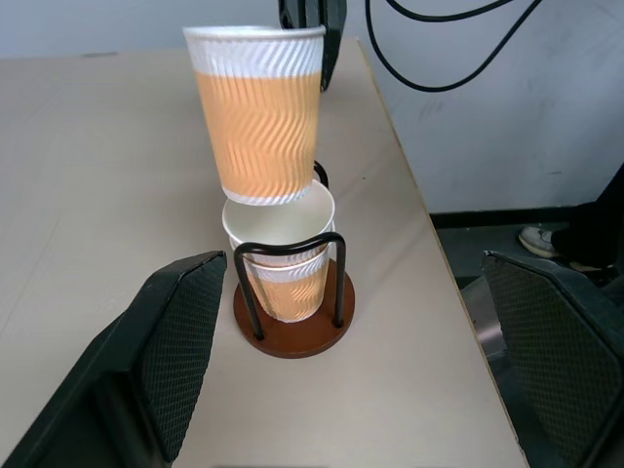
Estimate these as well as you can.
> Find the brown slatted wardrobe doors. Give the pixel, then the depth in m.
I don't see the brown slatted wardrobe doors anywhere in the frame.
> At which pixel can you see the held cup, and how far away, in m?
(259, 117), 0.190 meters
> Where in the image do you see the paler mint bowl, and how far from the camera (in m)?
I don't see the paler mint bowl anywhere in the frame.
